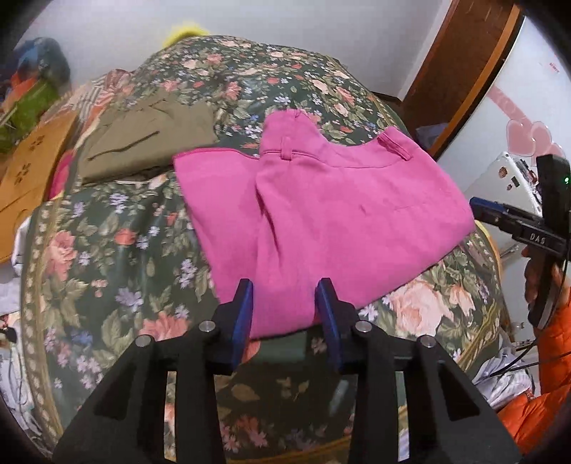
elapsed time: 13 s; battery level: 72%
### How much depth separates the surface at (291,147) from the surface at (314,60)? (Unit: cm)
Approx. 33.3 cm.

### Please report the distance between the lens and the floral bedspread located at (114,250). (Unit: cm)
Approx. 16.7 cm.

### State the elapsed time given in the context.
The elapsed time is 13 s.

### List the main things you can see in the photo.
I can see a pink garment, a floral bedspread, a folded olive-brown cloth, two black gripper fingers at the bottom, another black gripper device on the right, and part of a person in orange.

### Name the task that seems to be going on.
Folding or arranging clothing on a bed

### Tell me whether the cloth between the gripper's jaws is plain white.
No, the cloth by the jaws is pink.

